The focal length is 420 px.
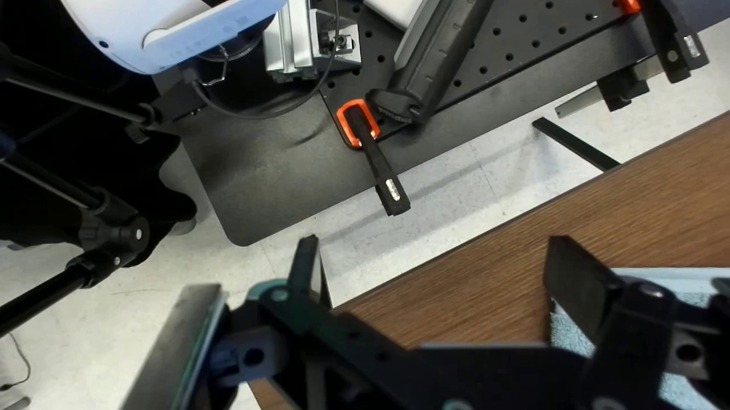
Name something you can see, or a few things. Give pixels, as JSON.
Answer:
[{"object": "towel", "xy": [576, 336]}]

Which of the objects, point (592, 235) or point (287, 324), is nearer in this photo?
point (287, 324)

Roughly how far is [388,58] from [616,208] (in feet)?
0.83

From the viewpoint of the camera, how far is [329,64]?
0.36m

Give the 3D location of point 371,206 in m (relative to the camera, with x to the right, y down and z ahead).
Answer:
(0.012, -0.001, 1.150)

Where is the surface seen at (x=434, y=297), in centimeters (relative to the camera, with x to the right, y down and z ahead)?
(6.5, 8.7, 39.8)

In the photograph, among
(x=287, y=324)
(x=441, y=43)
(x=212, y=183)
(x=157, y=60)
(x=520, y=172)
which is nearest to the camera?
(x=287, y=324)

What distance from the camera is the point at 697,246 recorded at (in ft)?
1.26

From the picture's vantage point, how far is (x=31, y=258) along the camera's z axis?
3.793 ft

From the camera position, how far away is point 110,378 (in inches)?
45.84

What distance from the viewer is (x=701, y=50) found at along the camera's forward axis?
326 millimetres

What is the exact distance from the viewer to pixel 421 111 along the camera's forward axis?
34.4cm

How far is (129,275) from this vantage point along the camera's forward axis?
45.30 inches

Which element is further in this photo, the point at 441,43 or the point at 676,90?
the point at 676,90

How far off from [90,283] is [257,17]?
230 millimetres

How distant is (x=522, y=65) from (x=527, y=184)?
809mm

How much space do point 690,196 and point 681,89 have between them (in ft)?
3.34

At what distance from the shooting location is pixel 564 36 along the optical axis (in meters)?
0.37
